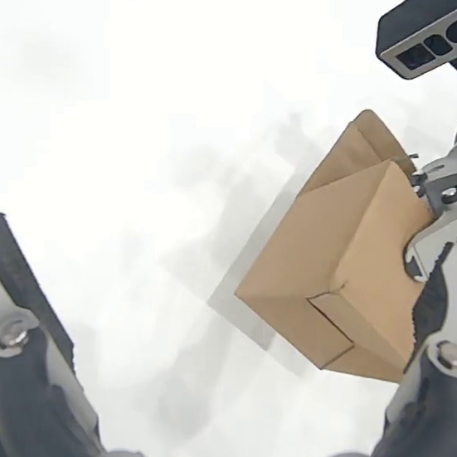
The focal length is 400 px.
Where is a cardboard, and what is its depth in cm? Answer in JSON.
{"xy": [331, 282], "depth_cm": 17.1}
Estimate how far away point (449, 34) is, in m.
0.208
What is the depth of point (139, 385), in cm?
24.1
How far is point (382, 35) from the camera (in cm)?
23.5
